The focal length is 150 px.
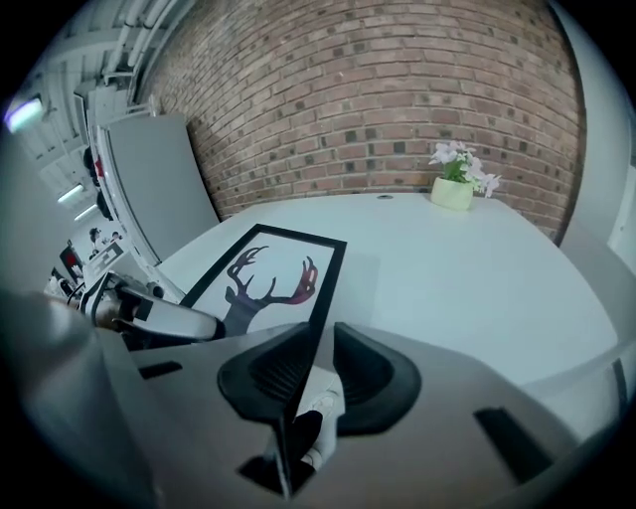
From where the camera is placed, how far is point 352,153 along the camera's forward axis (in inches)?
20.75

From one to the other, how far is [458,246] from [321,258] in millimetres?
260

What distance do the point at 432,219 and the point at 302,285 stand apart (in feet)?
1.162

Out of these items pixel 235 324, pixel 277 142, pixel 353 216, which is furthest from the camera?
pixel 277 142

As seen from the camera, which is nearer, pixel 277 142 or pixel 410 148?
pixel 410 148

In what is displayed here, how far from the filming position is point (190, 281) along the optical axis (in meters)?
0.273

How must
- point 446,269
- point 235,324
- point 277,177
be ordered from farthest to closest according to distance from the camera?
point 277,177 > point 446,269 > point 235,324

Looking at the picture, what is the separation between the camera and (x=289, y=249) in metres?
0.174

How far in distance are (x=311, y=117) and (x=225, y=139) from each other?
1.807ft

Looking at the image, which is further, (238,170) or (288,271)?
(238,170)

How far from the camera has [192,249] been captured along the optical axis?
1.434 feet

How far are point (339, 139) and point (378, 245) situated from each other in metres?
0.492

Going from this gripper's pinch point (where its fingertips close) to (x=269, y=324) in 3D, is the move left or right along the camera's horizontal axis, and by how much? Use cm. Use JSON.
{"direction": "left", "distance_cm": 4.1}

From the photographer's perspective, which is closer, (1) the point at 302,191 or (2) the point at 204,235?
(2) the point at 204,235

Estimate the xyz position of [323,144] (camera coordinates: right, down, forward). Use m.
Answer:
(0.002, -0.436, 0.541)

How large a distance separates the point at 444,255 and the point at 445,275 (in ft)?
0.164

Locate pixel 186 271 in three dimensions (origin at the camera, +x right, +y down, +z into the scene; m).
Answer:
(-0.359, 0.056, 0.311)

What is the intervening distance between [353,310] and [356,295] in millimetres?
23

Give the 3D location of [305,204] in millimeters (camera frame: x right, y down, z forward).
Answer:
(-71, -191, 598)

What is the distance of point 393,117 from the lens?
15.59 inches

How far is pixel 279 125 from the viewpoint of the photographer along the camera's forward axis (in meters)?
0.540

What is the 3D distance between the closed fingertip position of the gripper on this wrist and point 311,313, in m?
0.021

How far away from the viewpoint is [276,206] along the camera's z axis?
0.671 metres

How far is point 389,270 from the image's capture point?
21.1 cm

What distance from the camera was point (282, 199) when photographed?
30.20 inches

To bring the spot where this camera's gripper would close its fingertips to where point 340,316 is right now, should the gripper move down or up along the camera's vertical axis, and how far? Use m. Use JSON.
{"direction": "down", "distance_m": 0.024}

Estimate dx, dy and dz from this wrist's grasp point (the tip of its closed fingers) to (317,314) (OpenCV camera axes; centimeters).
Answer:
(0.2, 0.4, 2.0)
